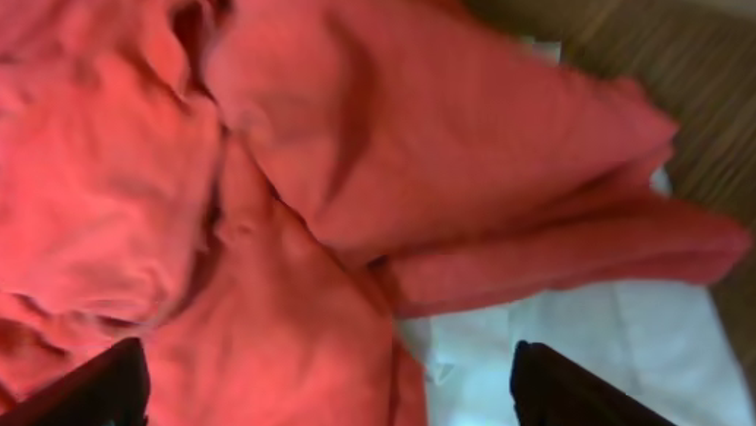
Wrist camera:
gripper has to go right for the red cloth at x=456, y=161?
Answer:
yep
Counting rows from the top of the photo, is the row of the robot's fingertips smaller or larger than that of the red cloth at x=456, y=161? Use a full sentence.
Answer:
The row number is larger for the robot's fingertips.
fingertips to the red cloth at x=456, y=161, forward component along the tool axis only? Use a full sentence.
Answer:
Along the gripper's pointing direction, the red cloth at x=456, y=161 lies ahead of the fingertips by 4.5 centimetres.
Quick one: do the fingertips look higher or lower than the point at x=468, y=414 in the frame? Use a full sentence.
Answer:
In the frame, the fingertips appear higher than the point at x=468, y=414.
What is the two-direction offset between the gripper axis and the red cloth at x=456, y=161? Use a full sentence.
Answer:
The sideways and vertical offset from the gripper's axis to the red cloth at x=456, y=161 is 3.0 centimetres to the right and 2.6 centimetres up.
